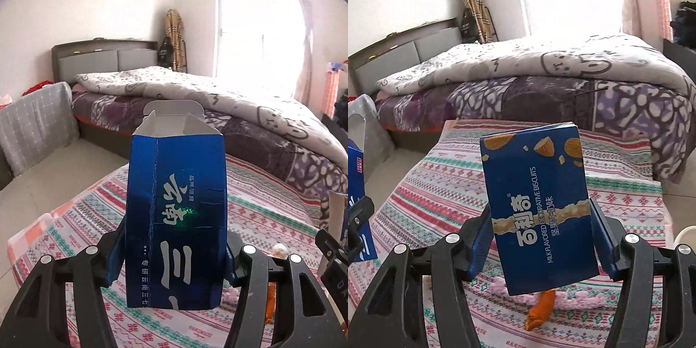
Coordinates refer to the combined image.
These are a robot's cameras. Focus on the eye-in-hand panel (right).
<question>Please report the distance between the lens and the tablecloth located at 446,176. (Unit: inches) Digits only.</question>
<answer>16</answer>
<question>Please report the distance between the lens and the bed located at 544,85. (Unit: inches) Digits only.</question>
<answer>20</answer>
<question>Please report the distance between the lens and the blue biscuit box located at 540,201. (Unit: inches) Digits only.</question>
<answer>4</answer>
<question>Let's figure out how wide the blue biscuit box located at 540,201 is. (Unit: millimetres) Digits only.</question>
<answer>54</answer>
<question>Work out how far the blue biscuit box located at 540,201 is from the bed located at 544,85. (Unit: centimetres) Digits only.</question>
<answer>46</answer>
